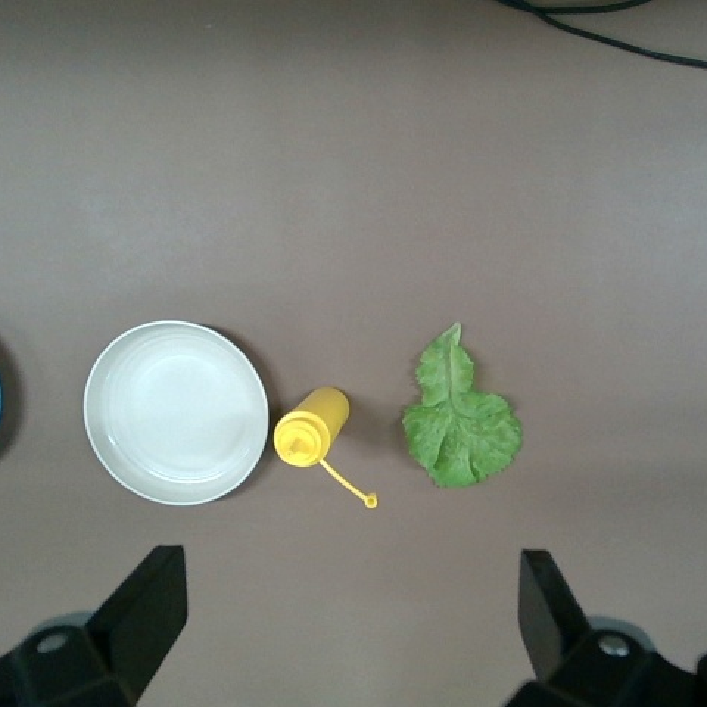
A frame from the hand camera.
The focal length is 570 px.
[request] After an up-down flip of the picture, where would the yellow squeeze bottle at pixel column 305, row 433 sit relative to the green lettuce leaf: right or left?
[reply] left
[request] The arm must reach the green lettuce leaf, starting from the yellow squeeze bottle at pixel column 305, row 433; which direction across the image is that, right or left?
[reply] right
